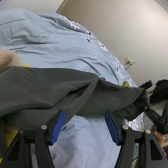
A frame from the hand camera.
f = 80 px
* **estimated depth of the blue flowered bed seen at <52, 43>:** 15.4 in
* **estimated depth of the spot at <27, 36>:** 10.5 in
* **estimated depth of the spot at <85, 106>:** 8.6 in
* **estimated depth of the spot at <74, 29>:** 26.5 in
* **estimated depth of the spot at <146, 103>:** 9.8 in
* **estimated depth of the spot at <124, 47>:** 63.6 in
